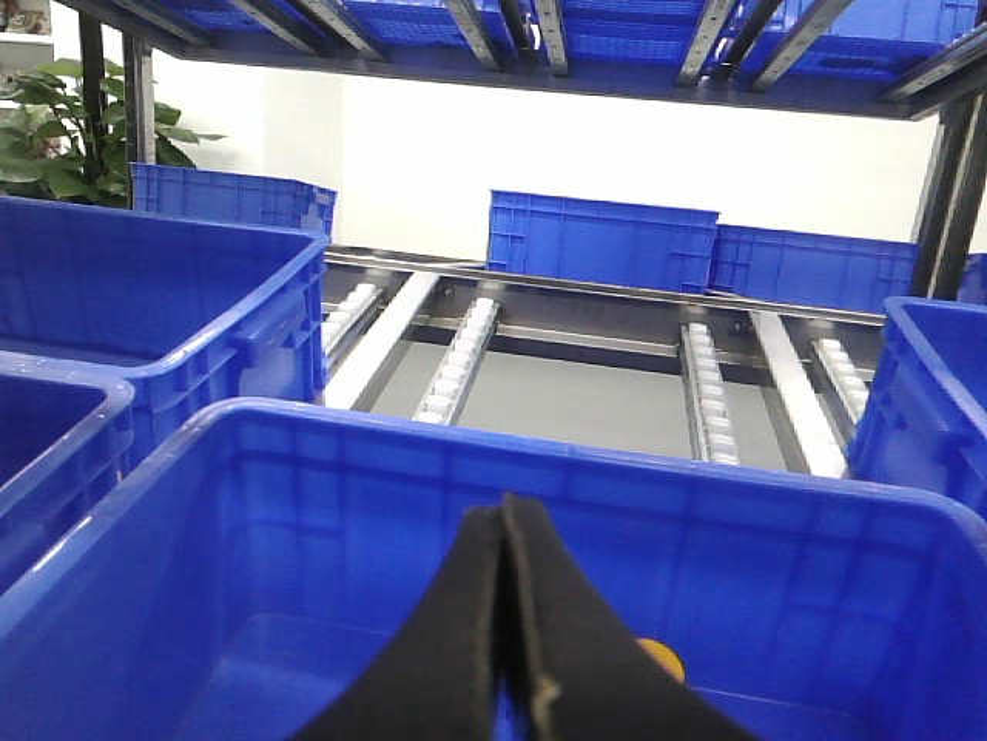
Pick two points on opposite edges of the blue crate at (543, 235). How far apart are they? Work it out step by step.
Actual size ≈ 42.8 cm
Opposite edges: (490, 229), (711, 253)
Size in the image = sqrt((711 - 490)^2 + (253 - 229)^2) = 222 px
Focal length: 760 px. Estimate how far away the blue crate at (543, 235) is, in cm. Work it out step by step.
Distance = focal length * actual size / size in the image = 760 * 42.8 / 222 = 146.5 cm
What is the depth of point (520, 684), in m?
0.091
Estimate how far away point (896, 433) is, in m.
0.626
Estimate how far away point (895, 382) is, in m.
0.621
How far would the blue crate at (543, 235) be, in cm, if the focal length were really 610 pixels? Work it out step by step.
Distance = focal length * actual size / size in the image = 610 * 42.8 / 222 = 117.6 cm
